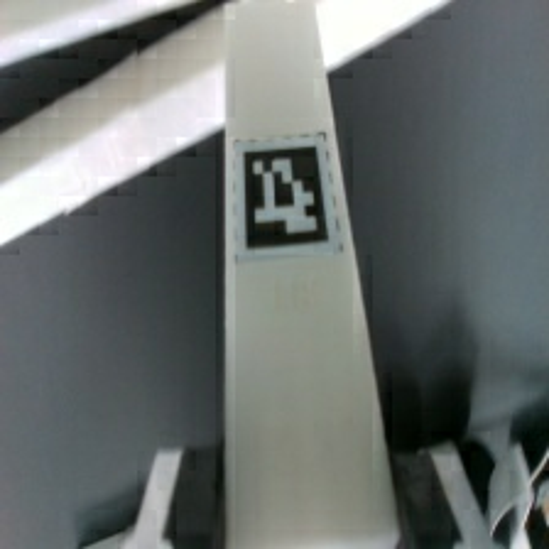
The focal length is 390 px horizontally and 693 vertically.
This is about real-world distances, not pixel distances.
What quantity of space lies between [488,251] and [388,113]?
138mm

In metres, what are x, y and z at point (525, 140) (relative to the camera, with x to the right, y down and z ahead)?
(0.181, -0.053, 0.284)

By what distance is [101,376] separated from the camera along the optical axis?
334mm

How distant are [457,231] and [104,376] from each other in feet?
1.00

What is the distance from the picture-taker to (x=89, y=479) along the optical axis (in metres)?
0.40

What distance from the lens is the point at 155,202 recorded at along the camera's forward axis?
10.40 inches

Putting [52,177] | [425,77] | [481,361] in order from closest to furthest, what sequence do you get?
[52,177], [425,77], [481,361]

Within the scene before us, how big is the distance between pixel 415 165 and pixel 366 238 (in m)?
0.05

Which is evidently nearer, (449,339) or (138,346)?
(138,346)

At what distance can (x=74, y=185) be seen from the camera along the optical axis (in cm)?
21.1

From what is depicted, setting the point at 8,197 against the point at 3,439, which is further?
the point at 3,439

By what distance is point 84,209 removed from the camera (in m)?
0.26

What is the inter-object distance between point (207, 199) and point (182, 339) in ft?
0.30

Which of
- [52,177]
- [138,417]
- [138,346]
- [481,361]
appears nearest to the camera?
[52,177]

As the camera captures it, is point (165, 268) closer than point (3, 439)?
Yes

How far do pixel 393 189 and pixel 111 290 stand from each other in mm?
215

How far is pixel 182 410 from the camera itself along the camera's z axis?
0.37m

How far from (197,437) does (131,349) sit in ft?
0.33

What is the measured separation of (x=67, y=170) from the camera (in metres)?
0.21

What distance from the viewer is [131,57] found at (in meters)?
0.22

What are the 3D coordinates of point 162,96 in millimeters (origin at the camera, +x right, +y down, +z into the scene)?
(-58, -49, 197)

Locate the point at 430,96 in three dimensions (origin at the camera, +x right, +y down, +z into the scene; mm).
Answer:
(100, -65, 257)

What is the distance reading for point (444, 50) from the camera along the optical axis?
0.24 metres
